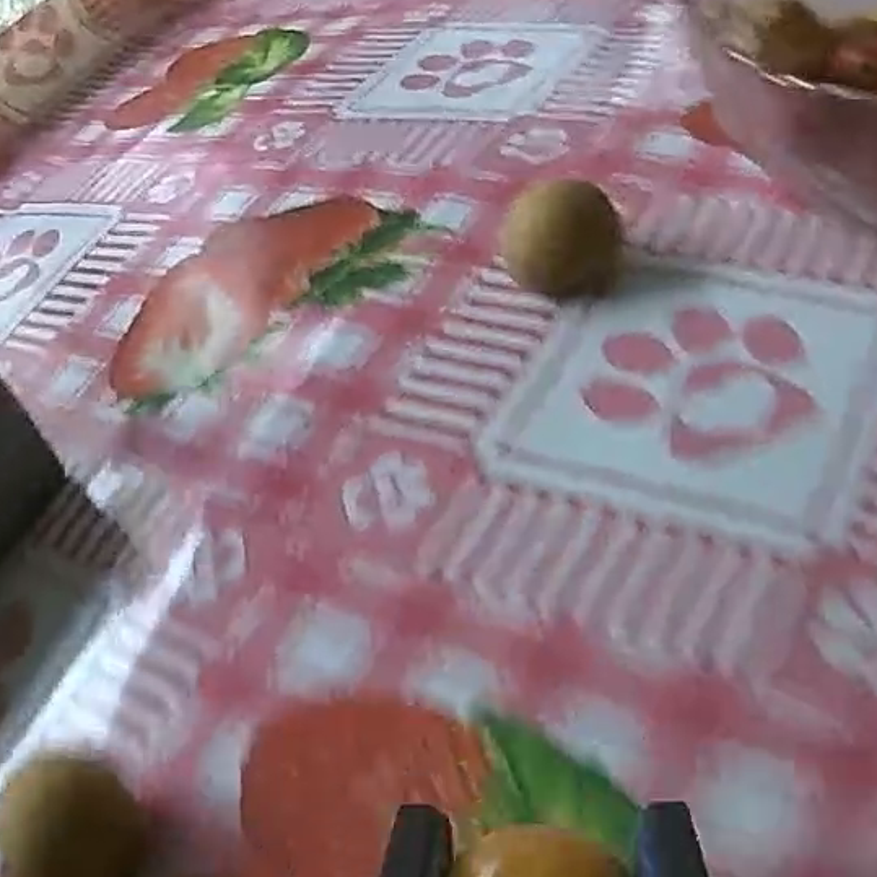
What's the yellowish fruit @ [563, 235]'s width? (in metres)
approximately 0.028 m
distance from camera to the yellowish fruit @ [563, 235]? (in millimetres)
approximately 210 mm
